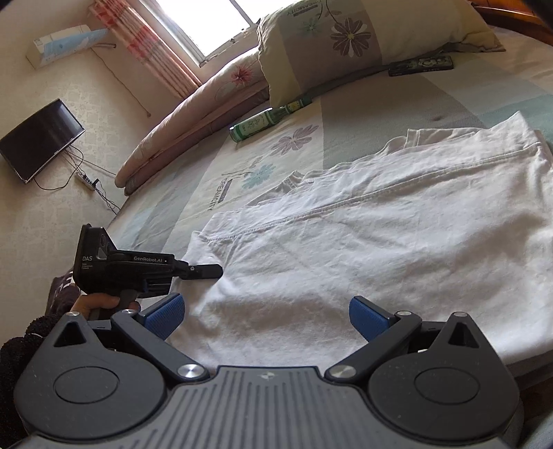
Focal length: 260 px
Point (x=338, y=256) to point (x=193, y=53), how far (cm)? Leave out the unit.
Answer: 291.1
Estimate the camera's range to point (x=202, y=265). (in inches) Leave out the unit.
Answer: 12.5
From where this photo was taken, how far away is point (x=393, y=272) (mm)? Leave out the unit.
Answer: 184
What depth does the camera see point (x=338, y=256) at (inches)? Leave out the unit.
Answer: 9.0
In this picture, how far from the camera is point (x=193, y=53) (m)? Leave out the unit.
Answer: 2.161
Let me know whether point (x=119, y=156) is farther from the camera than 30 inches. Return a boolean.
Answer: True
